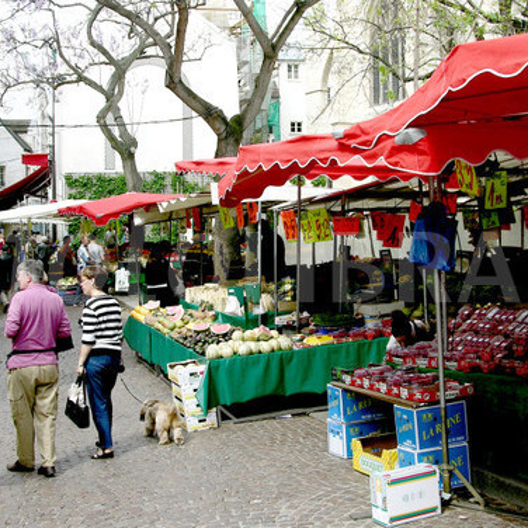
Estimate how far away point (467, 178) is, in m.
6.71
